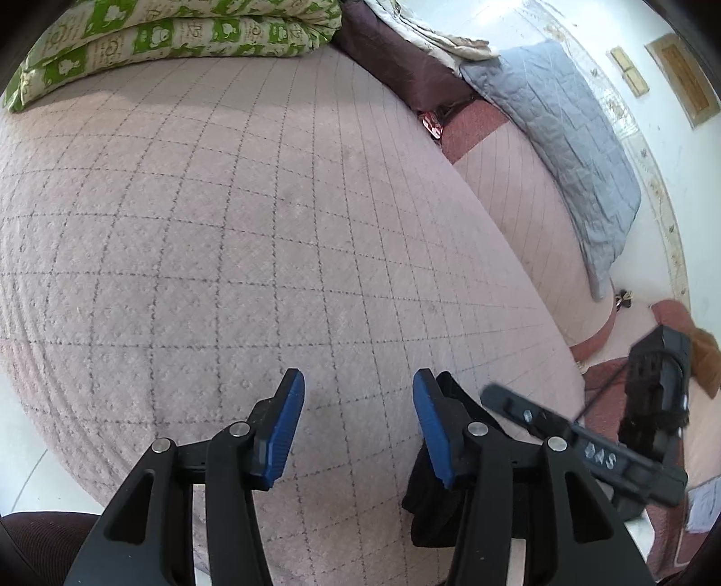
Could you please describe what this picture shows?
A wide-angle view past two gripper fingers with blue pads shows a pale pink quilted surface with a black cloth on it, a folded green and white patterned fabric at one end, and a grey-blue quilted item draped in the background.
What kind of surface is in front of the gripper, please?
A pale pink quilted fabric surface
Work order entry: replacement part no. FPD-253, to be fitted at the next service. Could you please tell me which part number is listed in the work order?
FPD-253
What's the z-distance of the point near 248,225 from the camera, in centimetres? Roughly is fine.
16 cm
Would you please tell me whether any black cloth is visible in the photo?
Yes, there is.
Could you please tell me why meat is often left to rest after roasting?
Resting lets the juices settle back into the meat, so it stays moist when it is carved.
